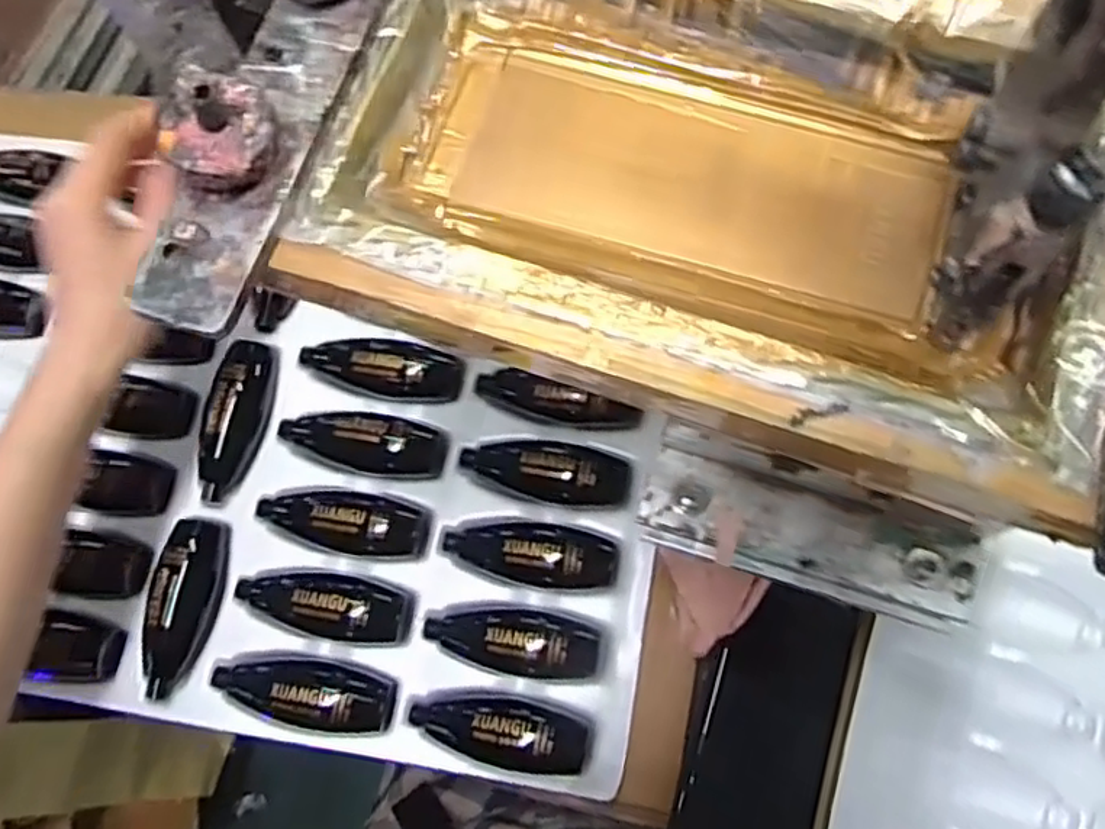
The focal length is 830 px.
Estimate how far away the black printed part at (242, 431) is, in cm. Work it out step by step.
Edge pixels: (260, 343), (207, 502)
True size ≈ 10.4 cm
Size in the image = √((260 - 207)² + (502 - 343)²) = 168 px
Distance from the camera = focal length · true size / size in the image = 830 · 10.4 / 168 = 51.4 cm
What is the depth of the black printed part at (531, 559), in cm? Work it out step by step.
Edge pixels: (441, 541), (618, 567)
True size ≈ 10.4 cm
Size in the image = √((618 - 441)² + (567 - 541)²) = 179 px
Distance from the camera = focal length · true size / size in the image = 830 · 10.4 / 179 = 48.2 cm
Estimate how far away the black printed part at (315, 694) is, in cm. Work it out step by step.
Edge pixels: (212, 674), (393, 710)
True size ≈ 10.6 cm
Size in the image = √((393 - 212)² + (710 - 674)²) = 185 px
Distance from the camera = focal length · true size / size in the image = 830 · 10.6 / 185 = 47.6 cm
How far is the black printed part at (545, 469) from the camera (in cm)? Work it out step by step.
Edge pixels: (458, 457), (631, 486)
True size ≈ 10.5 cm
Size in the image = √((631 - 458)² + (486 - 457)²) = 175 px
Distance from the camera = focal length · true size / size in the image = 830 · 10.5 / 175 = 49.8 cm
